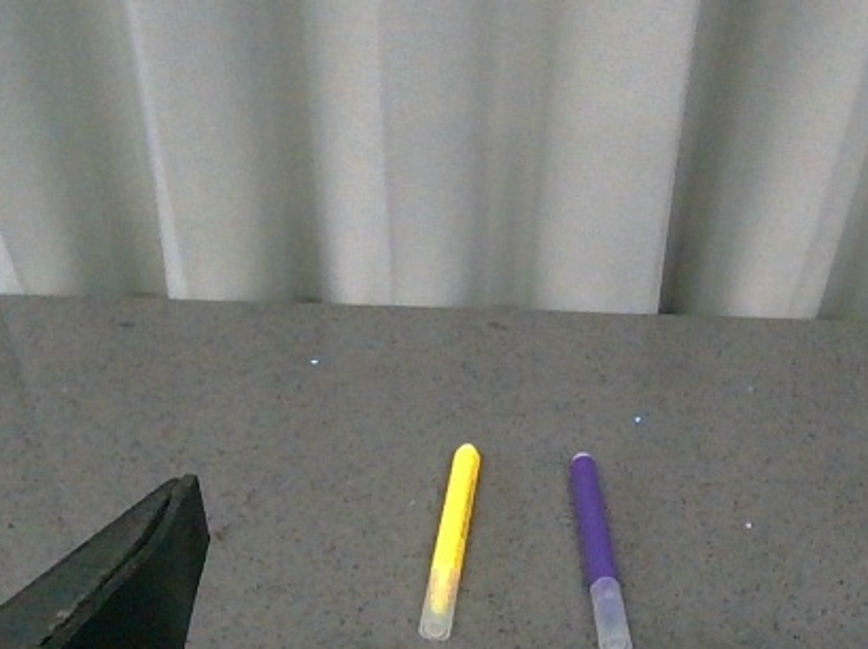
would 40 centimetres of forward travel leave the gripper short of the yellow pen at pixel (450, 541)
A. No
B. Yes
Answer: A
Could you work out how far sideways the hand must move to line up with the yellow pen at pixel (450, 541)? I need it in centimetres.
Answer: Left 1.5 centimetres.
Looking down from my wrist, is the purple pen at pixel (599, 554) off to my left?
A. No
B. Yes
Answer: A
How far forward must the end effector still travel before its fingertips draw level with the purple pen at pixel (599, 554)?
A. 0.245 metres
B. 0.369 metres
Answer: A
